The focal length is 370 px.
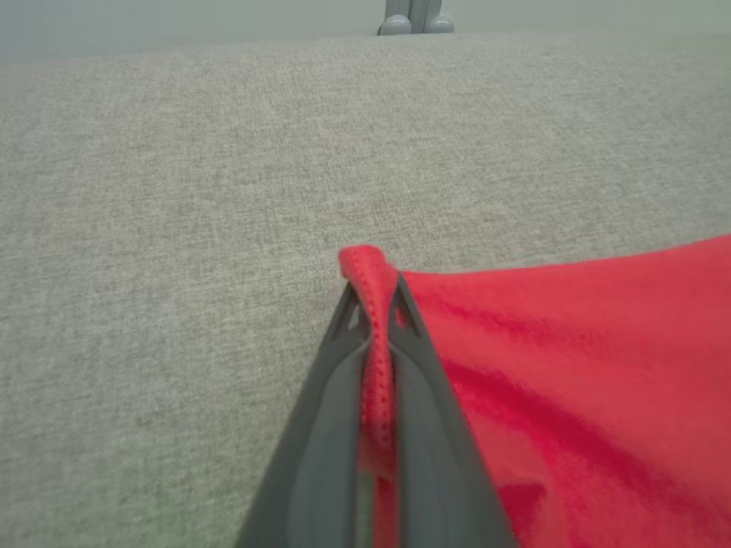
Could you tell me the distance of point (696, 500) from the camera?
0.085 metres

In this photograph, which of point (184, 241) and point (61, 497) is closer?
point (61, 497)

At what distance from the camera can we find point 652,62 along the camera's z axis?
19.6 centimetres

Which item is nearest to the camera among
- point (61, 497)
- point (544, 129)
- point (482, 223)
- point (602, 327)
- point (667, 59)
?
point (61, 497)

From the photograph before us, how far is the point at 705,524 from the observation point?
0.084m

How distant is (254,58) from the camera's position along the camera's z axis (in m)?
0.175

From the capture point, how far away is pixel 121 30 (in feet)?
1.253

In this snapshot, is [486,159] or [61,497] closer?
[61,497]

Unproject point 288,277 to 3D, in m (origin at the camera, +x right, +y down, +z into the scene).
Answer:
(-0.023, 0.001, 0.110)

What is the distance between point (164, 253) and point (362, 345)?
7.3cm

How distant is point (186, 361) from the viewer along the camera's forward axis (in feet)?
0.318

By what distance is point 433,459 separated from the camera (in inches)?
2.33

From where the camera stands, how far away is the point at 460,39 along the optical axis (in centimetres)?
20.0

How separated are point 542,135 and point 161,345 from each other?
0.159m

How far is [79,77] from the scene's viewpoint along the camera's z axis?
0.532 ft

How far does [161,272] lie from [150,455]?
5.0 centimetres

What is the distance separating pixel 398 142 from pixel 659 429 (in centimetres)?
12.2

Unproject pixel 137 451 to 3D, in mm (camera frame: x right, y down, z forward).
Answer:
(-53, 42, 86)

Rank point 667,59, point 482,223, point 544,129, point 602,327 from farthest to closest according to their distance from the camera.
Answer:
point 667,59
point 544,129
point 482,223
point 602,327

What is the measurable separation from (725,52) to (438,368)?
297mm

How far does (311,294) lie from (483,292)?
5.0 cm

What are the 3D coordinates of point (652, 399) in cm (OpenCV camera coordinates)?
(7.6, 3.3, 9.7)

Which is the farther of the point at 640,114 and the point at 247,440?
the point at 640,114
